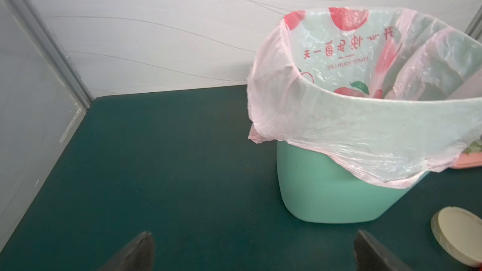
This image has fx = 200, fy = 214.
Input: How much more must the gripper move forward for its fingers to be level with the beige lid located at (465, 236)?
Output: 14.9 centimetres.
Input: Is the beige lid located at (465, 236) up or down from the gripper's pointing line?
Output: Down.
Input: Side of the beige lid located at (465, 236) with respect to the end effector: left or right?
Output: Right.
